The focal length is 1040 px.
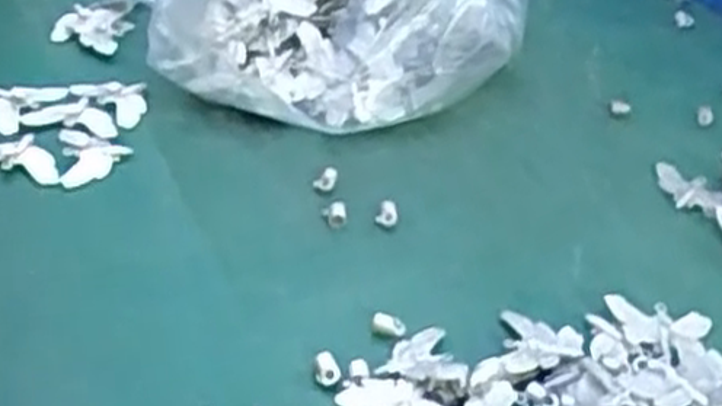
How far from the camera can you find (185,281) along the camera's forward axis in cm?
41.1

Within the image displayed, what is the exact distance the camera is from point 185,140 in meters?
0.492

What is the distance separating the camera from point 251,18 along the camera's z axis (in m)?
0.519

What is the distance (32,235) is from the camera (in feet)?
1.400

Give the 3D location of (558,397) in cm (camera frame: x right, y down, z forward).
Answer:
(7.0, 6.9, 37.7)

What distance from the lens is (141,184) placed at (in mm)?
458

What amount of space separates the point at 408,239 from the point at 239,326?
0.312 feet

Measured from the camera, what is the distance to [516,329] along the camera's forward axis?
40.9 cm

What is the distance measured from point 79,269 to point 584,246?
21.4 centimetres

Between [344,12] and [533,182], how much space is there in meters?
0.130

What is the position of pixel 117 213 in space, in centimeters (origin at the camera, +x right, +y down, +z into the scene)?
(-10.2, 0.4, 43.9)

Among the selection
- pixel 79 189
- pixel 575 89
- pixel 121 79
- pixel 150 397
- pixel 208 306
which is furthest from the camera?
pixel 575 89

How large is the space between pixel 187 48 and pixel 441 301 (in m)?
0.179

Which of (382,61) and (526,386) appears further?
(382,61)

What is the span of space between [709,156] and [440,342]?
0.689 ft

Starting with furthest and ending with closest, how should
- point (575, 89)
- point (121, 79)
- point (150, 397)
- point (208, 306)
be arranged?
point (575, 89) > point (121, 79) > point (208, 306) > point (150, 397)

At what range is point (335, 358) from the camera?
0.382 meters

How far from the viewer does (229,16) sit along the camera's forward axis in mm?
519

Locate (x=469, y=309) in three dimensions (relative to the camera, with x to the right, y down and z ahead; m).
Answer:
(0.043, 0.042, 0.418)

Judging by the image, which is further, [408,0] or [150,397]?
[408,0]

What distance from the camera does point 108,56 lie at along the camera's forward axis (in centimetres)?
53.5

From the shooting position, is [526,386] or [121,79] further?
[121,79]

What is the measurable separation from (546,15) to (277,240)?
0.995 ft
